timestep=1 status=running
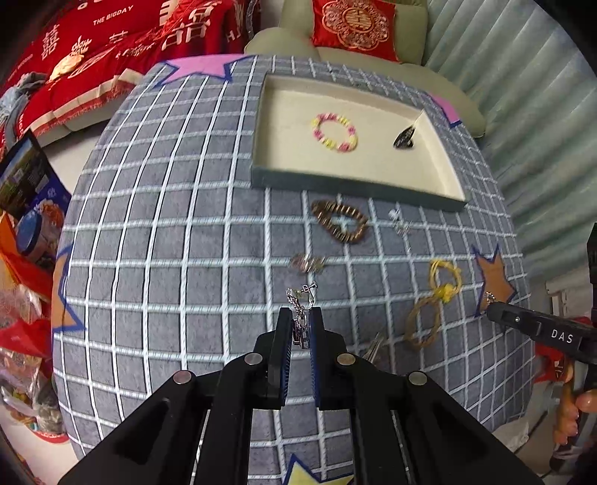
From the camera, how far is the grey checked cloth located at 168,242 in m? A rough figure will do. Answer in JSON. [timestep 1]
{"estimate_m": 0.20}
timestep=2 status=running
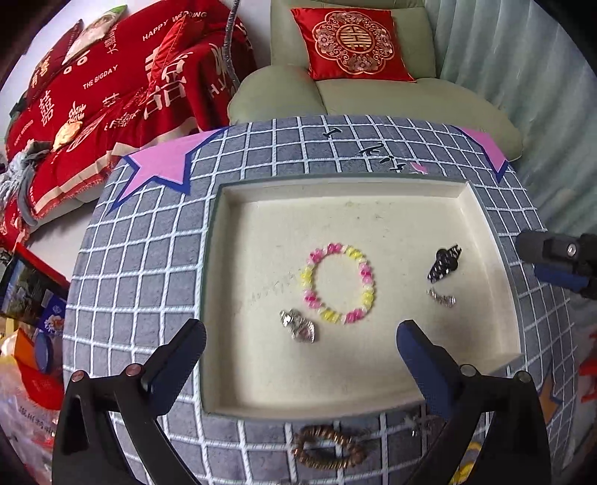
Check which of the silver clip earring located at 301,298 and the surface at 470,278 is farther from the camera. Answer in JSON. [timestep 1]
{"estimate": "surface at 470,278"}
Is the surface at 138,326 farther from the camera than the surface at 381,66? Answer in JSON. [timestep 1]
{"estimate": false}
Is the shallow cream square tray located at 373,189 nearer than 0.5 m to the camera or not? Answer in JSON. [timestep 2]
{"estimate": true}
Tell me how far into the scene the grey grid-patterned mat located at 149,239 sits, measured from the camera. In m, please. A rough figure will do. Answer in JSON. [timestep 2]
{"estimate_m": 0.23}
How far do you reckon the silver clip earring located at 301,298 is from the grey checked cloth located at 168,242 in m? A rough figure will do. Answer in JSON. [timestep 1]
{"estimate_m": 0.15}
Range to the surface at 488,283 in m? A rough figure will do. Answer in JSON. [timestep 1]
{"estimate_m": 0.26}
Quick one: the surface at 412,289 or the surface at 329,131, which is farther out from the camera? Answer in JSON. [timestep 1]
{"estimate": "surface at 329,131"}
